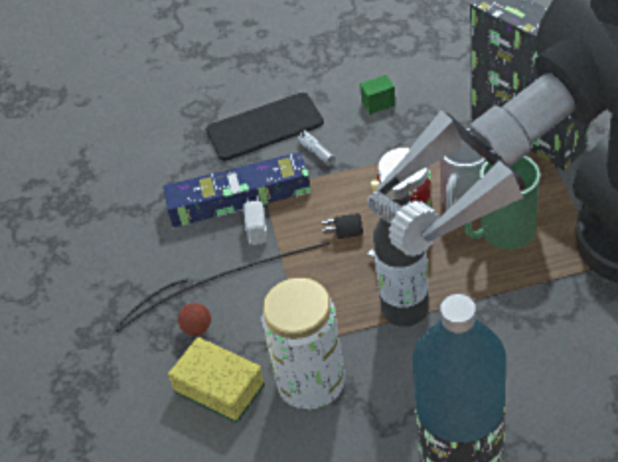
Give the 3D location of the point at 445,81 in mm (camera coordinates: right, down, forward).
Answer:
(201, -220, 1631)

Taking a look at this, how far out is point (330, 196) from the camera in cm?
150.6

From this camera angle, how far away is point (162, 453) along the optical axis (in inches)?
50.68

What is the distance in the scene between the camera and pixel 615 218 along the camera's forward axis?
129.6 cm

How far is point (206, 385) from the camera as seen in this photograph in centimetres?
129.0

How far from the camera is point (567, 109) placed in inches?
41.64

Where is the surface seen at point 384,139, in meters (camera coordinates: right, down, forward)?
(0.106, -0.129, 1.567)

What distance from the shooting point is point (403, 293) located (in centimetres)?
130.4

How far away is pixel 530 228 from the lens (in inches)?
54.85

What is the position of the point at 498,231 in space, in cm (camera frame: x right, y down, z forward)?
(23.8, 0.2, 139.3)

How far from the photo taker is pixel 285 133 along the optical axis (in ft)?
5.200

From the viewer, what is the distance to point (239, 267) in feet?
4.722
